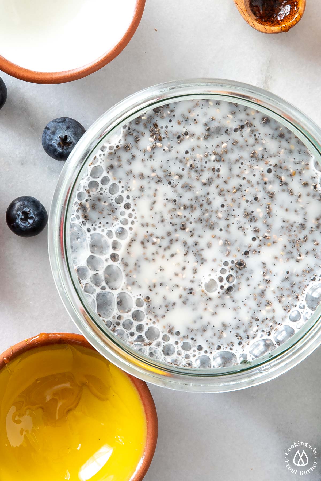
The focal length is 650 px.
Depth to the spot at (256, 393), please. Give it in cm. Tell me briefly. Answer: Its depth is about 24.0 centimeters.
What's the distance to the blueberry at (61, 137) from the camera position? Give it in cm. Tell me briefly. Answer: Roughly 22.2 centimeters.
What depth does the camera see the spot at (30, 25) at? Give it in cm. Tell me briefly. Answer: Estimated at 22.9 centimeters.
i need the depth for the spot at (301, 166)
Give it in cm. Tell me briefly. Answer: It's about 21.9 centimeters away.
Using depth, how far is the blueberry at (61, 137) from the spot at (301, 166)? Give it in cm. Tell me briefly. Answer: Somewhere around 8.2 centimeters.
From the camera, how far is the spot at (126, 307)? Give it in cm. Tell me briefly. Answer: Estimated at 22.1 centimeters.
